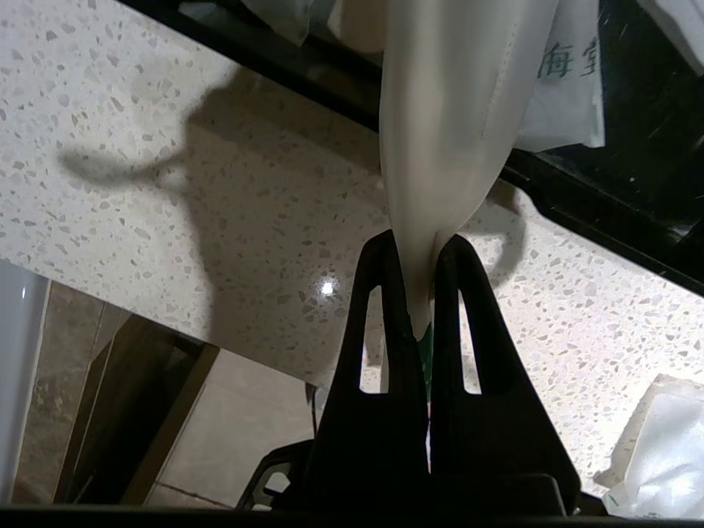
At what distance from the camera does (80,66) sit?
0.175 m

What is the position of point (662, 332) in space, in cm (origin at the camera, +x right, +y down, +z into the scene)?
(14.2, 3.1, 21.0)

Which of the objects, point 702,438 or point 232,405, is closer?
point 702,438

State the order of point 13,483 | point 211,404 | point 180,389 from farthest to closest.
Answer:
1. point 211,404
2. point 180,389
3. point 13,483

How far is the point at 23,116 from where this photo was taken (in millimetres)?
186

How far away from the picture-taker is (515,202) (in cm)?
18.7

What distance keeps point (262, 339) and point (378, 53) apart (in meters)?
0.138

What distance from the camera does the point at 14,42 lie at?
0.568 ft

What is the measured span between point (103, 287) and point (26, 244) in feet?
0.119

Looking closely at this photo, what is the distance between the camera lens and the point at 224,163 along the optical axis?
0.189 m

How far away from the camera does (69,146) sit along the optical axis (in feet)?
0.625

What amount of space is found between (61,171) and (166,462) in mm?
1007

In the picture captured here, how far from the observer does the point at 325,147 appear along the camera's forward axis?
0.182 meters

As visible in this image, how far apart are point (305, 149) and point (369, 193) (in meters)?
0.030

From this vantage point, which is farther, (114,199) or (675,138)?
(114,199)

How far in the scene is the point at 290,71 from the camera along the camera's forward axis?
0.554ft

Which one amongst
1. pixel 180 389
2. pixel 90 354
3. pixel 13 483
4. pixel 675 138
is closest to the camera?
pixel 675 138

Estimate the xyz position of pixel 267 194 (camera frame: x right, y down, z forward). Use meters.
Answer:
(-0.034, -0.028, 0.193)

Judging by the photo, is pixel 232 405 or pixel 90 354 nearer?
pixel 90 354

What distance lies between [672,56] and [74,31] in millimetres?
200

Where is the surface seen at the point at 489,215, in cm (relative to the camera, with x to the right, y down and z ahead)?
(5.6, -1.9, 19.0)

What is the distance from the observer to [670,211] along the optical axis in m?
0.170

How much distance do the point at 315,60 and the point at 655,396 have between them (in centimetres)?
21.8
